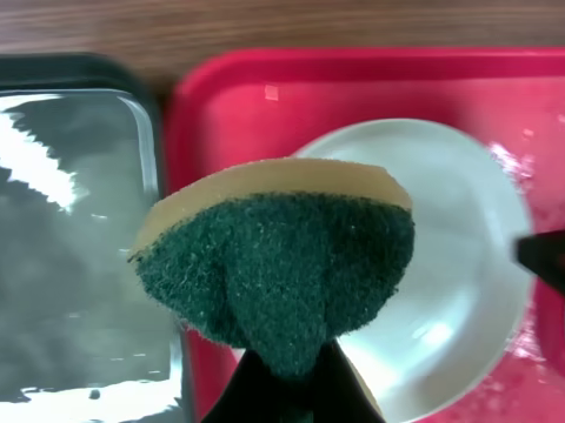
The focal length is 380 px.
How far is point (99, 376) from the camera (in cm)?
21.1
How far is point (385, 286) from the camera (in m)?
0.073
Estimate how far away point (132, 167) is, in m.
0.196
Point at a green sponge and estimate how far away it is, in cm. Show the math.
Location: (276, 269)
Edge pixels: (201, 332), (355, 197)
Size in pixels = sqrt((355 - 201)^2 + (332 - 197)^2) = 205 px
Actual size: about 3.9 cm
Distance from the camera = focal length * actual size / size in pixels = 380 * 3.9 / 205 = 7.2 cm
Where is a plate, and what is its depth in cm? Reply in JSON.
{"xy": [425, 351], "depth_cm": 25.3}
